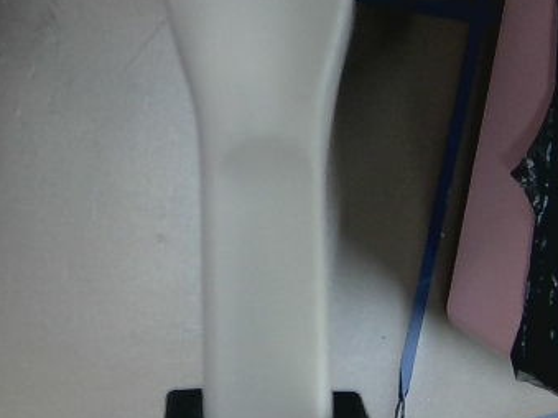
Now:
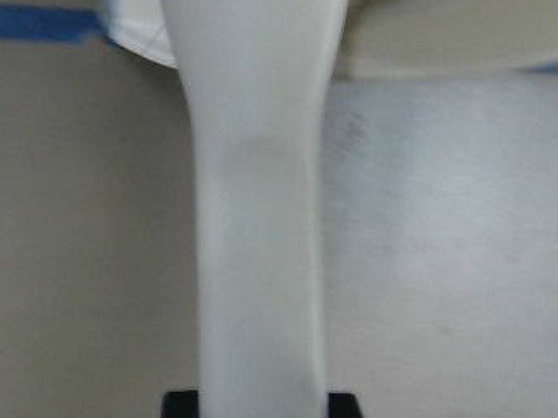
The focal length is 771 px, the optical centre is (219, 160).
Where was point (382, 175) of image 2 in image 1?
[85, 65]
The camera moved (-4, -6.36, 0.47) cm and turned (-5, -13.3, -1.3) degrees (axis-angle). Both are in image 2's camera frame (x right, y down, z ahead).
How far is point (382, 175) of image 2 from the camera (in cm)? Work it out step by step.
In image 1: (85, 65)
Lens distortion: small
Corrected for the turn = (85, 65) rotated by (5, 13.3, 1.3) degrees = (268, -4)
Disparity in y = -4 - 175 = -179 px
Pixels from centre = -4 - 160 = -164 px
Depth = (focal length * move down - pixels from centre * move ahead) / disparity = (771 * (-6.36) - (-164) * 0.47) / (-179) = (-4903.56 - (-77.08)) / (-179) = -4826.48 / (-179) = 27.0 cm
